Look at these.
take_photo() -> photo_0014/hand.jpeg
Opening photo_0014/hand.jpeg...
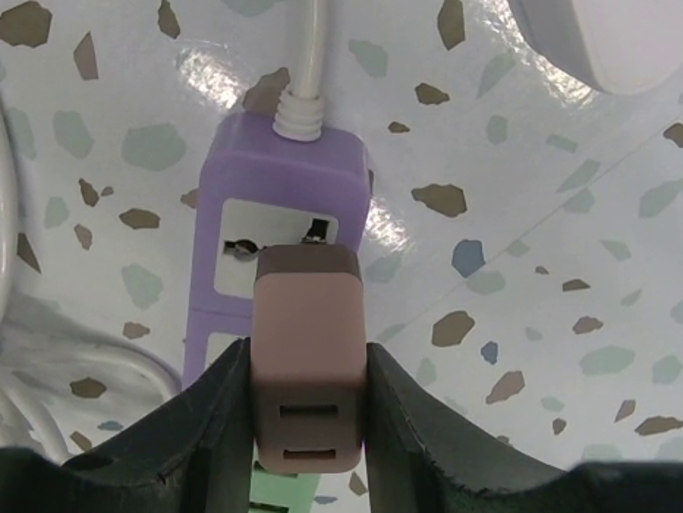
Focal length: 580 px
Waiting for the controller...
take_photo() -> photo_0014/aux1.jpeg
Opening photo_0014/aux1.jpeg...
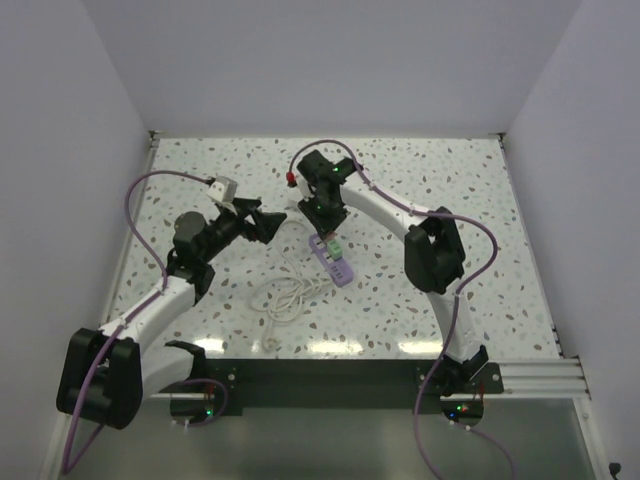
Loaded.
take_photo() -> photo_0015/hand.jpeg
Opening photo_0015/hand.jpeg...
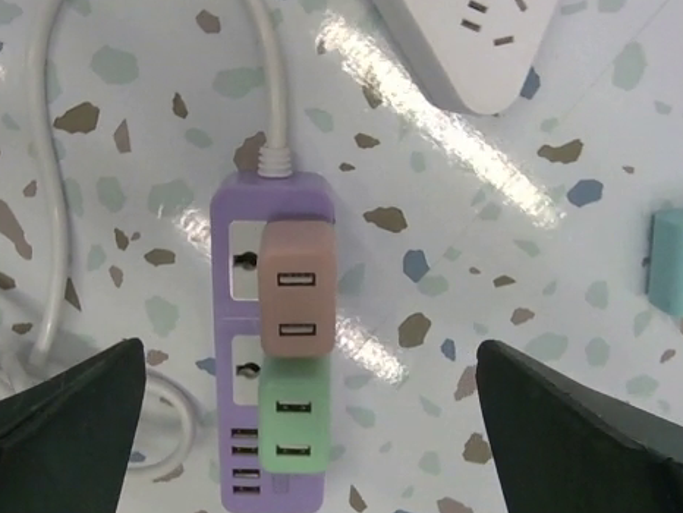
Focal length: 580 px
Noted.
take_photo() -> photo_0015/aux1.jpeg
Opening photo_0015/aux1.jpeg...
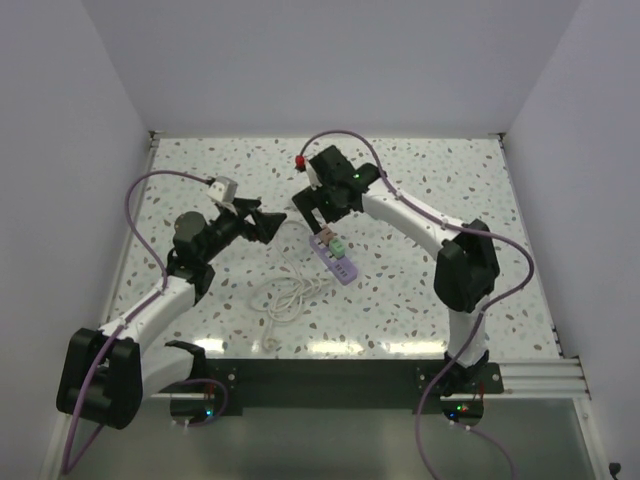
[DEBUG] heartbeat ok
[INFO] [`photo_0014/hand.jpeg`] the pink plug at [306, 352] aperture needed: 0.025 m.
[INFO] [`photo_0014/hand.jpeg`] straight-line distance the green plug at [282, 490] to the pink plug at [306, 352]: 0.056 m.
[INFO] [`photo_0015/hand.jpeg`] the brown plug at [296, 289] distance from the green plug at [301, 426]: 0.052 m.
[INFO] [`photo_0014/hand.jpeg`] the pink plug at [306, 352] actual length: 0.057 m.
